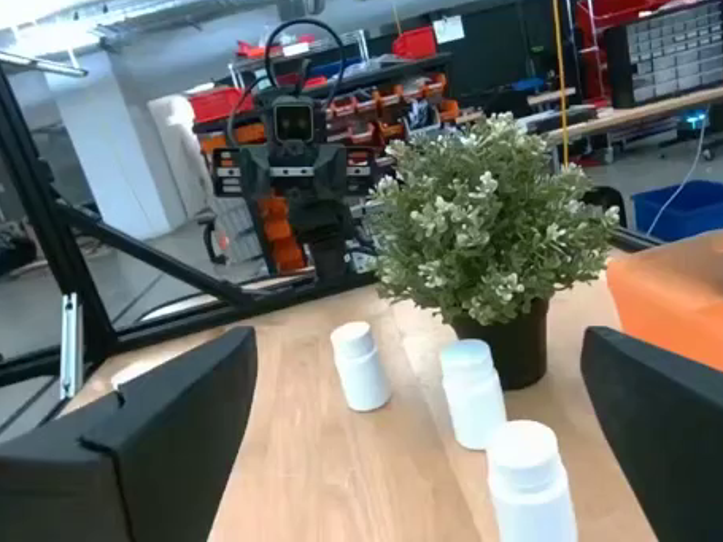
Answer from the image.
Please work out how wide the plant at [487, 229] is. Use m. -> 0.15 metres
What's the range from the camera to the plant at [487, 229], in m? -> 0.35 metres
